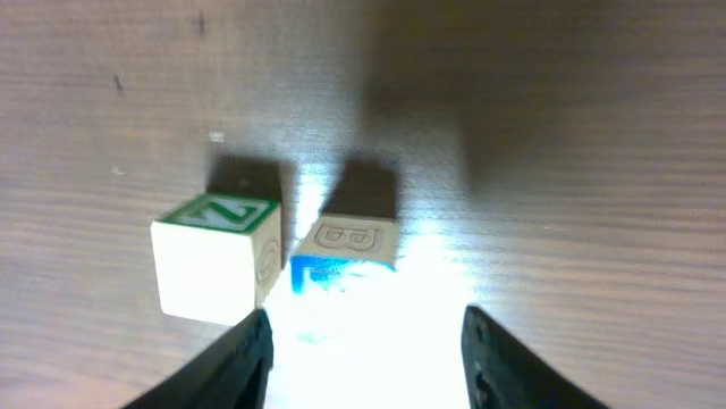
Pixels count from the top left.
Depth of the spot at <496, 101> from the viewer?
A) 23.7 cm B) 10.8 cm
B
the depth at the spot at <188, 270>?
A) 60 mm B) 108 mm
B
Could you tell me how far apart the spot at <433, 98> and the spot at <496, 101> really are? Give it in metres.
0.018 m
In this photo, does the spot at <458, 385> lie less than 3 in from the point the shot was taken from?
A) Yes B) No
B
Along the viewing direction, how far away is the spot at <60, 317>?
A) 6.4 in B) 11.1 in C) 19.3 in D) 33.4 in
A
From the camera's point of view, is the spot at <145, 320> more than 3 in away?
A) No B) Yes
B
